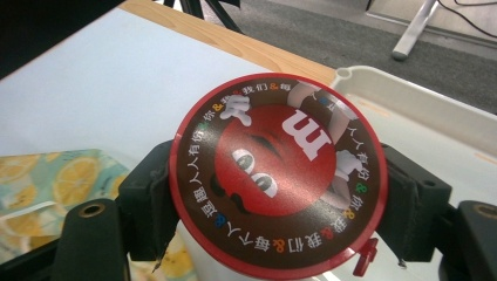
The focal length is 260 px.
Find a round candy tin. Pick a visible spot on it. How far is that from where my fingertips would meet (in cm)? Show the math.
Where the fingertips would meet: at (268, 155), depth ~ 11.2 cm
Round candy tin: at (278, 166), depth ~ 7.9 cm
Ahead = object depth - fingertip depth = 7.9 - 11.2 = -3.3 cm
Right of the fingertips ~ 0.0 cm
Down from the fingertips ~ 0.2 cm
Distance = sqrt(ahead**2 + right**2 + down**2) = sqrt((-3.3)**2 + 0.0**2 + 0.2**2) = 3.3 cm
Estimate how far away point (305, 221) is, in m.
0.07
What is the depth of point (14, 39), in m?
0.85
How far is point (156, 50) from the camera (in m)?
0.36
